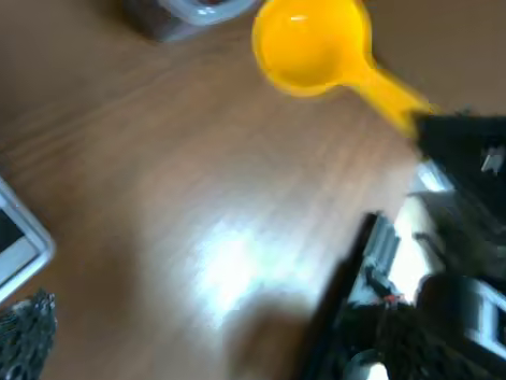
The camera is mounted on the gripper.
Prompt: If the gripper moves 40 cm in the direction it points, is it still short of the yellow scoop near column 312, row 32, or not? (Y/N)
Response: N

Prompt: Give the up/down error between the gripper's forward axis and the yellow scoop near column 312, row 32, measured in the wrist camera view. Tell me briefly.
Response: Looks like 6.7 cm up.

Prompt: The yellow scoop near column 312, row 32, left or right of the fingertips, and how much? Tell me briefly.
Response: About 5.7 cm right.

